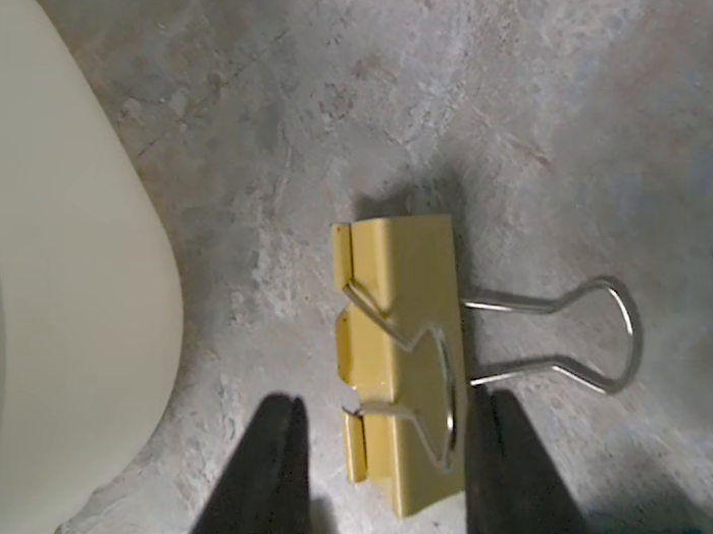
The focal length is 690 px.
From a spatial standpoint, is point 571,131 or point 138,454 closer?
point 571,131

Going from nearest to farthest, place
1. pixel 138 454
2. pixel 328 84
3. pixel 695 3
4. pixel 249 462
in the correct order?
pixel 249 462
pixel 695 3
pixel 328 84
pixel 138 454

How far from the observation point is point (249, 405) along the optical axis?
16.5cm

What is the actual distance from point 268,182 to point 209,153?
0.019 m

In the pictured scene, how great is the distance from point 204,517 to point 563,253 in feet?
0.274

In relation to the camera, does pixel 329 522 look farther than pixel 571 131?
Yes

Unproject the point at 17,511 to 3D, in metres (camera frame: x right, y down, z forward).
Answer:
(-0.062, 0.040, 0.137)

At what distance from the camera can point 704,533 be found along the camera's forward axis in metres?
0.124

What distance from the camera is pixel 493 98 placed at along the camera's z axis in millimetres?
136

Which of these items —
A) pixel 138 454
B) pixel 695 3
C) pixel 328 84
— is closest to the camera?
pixel 695 3

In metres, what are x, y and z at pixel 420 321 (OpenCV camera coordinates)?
(0.012, 0.008, 0.131)

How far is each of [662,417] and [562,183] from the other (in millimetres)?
42

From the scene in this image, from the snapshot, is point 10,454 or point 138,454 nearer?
point 10,454

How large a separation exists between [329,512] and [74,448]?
2.11 inches

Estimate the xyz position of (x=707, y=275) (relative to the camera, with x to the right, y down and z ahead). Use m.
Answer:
(0.062, 0.001, 0.121)

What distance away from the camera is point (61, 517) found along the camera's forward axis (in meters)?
0.167

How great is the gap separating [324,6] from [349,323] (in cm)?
6.9

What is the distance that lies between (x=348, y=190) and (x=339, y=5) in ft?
0.131

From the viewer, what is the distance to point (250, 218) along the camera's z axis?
163 mm

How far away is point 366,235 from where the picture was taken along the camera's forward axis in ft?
0.419

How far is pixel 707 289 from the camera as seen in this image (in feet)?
0.399

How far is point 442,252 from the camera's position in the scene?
0.439 feet

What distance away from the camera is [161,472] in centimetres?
17.7
